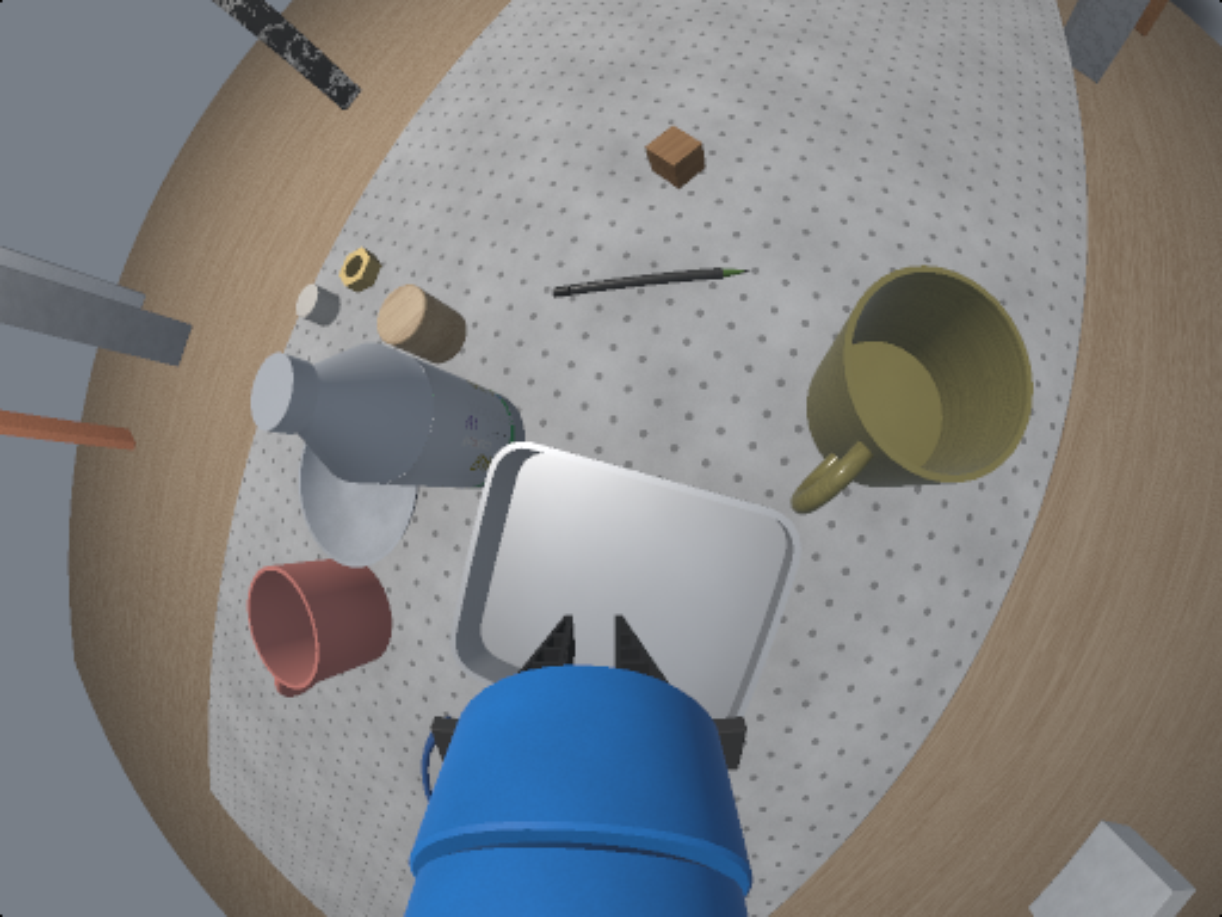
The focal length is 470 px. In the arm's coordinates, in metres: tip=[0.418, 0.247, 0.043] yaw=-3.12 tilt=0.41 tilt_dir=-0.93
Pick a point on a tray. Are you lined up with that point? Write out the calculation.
Tray: at (626, 564)
Spot straight below the gripper: (640, 588)
Offset right in the image ~ -0.008 m
Offset up in the image ~ 0.014 m
Image right, in the arm's axes = (cos(yaw), sin(yaw)) = (cos(-3.12), sin(-3.12)) = (-1.000, -0.022)
Image up, in the arm's axes = (-sin(yaw), cos(yaw)) = (0.022, -1.000)
Move = offset right * image right + offset up * image up = -0.008 * (-1.000, -0.022) + 0.014 * (0.022, -1.000) = (0.008, -0.014) m
Goal = tip + move = (0.418, 0.247) + (0.008, -0.014) = (0.426, 0.233) m
Distance to move = sqrt(0.008**2 + (-0.014)**2) = 0.016 m
Lined up (within 0.02 m)? 0.016 < 0.02, so yes
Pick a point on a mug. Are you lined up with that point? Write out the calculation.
Mug: at (337, 619)
Spot straight below the gripper: (640, 588)
Offset right in the image ~ -0.190 m
Offset up in the image ~ -0.026 m
Image right, in the arm's axes = (cos(yaw), sin(yaw)) = (cos(-3.12), sin(-3.12)) = (-1.000, -0.022)
Image up, in the arm's axes = (-sin(yaw), cos(yaw)) = (0.022, -1.000)
Move = offset right * image right + offset up * image up = -0.190 * (-1.000, -0.022) + (-0.026) * (0.022, -1.000) = (0.189, 0.030) m
Goal = tip + move = (0.418, 0.247) + (0.189, 0.030) = (0.607, 0.277) m
Distance to move = sqrt(0.189**2 + 0.030**2) = 0.191 m
Lined up (within 0.02 m)? 0.191 >= 0.02, so no
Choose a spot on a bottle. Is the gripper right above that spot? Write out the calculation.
Bottle: at (385, 416)
Spot straight below the gripper: (640, 588)
Offset right in the image ~ -0.078 m
Offset up in the image ~ 0.087 m
Image right, in the arm's axes = (cos(yaw), sin(yaw)) = (cos(-3.12), sin(-3.12)) = (-1.000, -0.022)
Image up, in the arm's axes = (-sin(yaw), cos(yaw)) = (0.022, -1.000)
Move = offset right * image right + offset up * image up = -0.078 * (-1.000, -0.022) + 0.087 * (0.022, -1.000) = (0.080, -0.085) m
Goal = tip + move = (0.418, 0.247) + (0.080, -0.085) = (0.498, 0.162) m
Distance to move = sqrt(0.080**2 + (-0.085)**2) = 0.117 m
Lined up (within 0.02 m)? 0.117 >= 0.02, so no
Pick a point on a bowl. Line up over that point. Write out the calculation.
Bowl: at (352, 514)
Spot straight below the gripper: (640, 588)
Offset right in the image ~ -0.221 m
Offset up in the image ~ 0.042 m
Image right, in the arm's axes = (cos(yaw), sin(yaw)) = (cos(-3.12), sin(-3.12)) = (-1.000, -0.022)
Image up, in the arm's axes = (-sin(yaw), cos(yaw)) = (0.022, -1.000)
Move = offset right * image right + offset up * image up = -0.221 * (-1.000, -0.022) + 0.042 * (0.022, -1.000) = (0.222, -0.037) m
Goal = tip + move = (0.418, 0.247) + (0.222, -0.037) = (0.640, 0.210) m
Distance to move = sqrt(0.222**2 + (-0.037)**2) = 0.225 m
Already lined up (within 0.02 m)? 0.225 >= 0.02, so no
